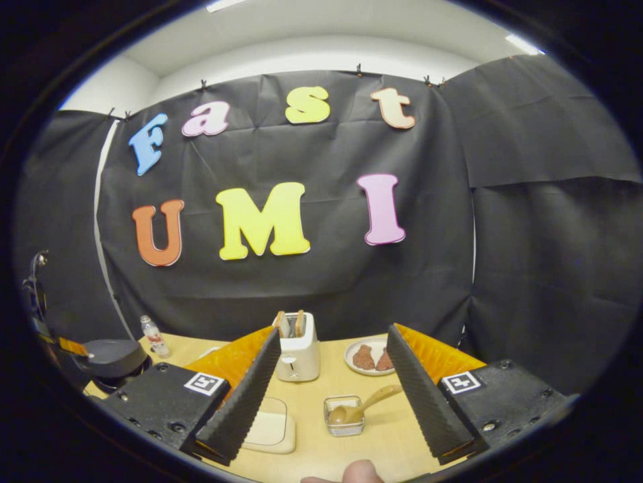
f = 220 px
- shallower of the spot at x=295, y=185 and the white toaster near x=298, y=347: The white toaster near x=298, y=347
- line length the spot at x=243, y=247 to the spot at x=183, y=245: 27.7 cm
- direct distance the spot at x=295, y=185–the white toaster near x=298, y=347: 66.8 cm
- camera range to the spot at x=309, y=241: 83.5 cm
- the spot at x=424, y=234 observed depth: 84.6 cm
